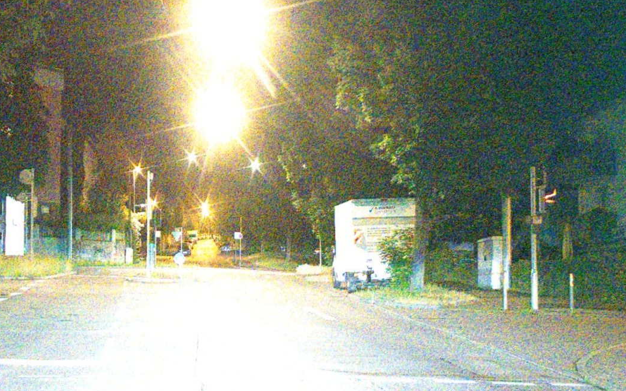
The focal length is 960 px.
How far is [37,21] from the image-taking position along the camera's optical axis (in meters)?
19.6

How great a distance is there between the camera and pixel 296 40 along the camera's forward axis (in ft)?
143

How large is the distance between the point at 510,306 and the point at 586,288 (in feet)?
16.4

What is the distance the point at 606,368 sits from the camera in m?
12.8

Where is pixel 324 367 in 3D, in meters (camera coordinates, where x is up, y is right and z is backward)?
(-2.13, 0.14, -12.51)

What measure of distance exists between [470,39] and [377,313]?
7373mm

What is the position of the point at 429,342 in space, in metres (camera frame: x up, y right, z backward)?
(-2.38, 1.97, -16.49)

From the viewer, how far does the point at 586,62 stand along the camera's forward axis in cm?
2853

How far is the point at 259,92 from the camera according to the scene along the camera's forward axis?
1795 inches

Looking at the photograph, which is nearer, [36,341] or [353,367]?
[353,367]

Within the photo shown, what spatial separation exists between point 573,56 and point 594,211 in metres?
18.3

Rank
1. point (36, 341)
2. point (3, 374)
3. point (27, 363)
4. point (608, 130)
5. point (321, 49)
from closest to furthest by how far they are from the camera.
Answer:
point (3, 374) < point (27, 363) < point (36, 341) < point (321, 49) < point (608, 130)

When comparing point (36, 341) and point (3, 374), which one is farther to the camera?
point (36, 341)

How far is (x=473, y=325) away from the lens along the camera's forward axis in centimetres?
1988

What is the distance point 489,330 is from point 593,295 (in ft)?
36.3

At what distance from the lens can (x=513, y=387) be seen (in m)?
11.1

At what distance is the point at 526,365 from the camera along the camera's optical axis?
13.4 meters

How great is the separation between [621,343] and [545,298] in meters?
12.8

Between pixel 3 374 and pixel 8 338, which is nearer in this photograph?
pixel 3 374

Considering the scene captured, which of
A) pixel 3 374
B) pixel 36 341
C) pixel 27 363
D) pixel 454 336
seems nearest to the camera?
pixel 3 374

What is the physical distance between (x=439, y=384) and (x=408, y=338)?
6.17m

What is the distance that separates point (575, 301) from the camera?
26.9m

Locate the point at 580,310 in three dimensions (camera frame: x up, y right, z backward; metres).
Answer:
(-2.59, 6.25, -23.10)
